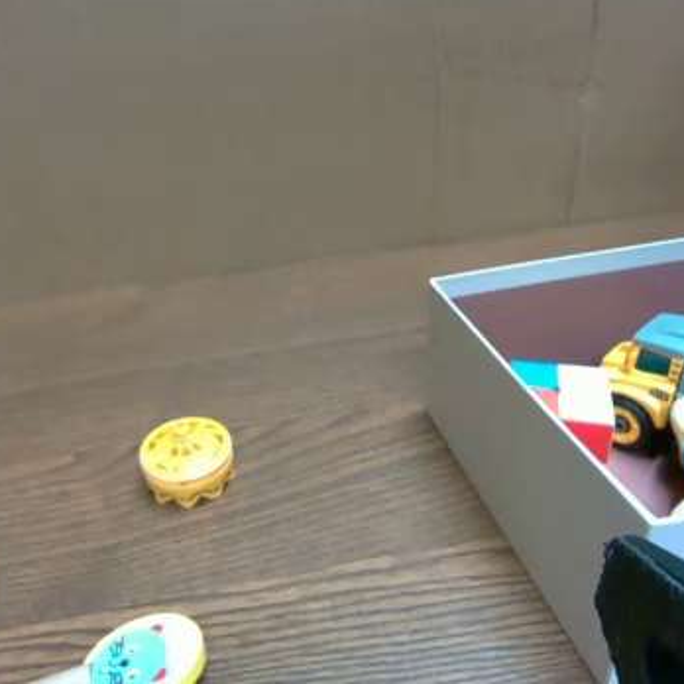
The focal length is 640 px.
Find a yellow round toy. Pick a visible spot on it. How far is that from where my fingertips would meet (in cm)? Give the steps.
Where the fingertips would meet: pixel (286, 558), depth: about 9.5 cm
Yellow round toy: pixel (187, 449), depth: about 34.9 cm
Ahead = object depth - fingertip depth = 34.9 - 9.5 = 25.4 cm
Right of the fingertips: about -5.6 cm
Down from the fingertips: about 3.0 cm
Distance = sqrt(ahead^2 + right^2 + down^2) = sqrt(25.4^2 + (-5.6)^2 + 3.0^2) = 26.2 cm
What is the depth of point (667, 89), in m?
0.60
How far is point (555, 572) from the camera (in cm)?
26.4
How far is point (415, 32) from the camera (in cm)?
53.5
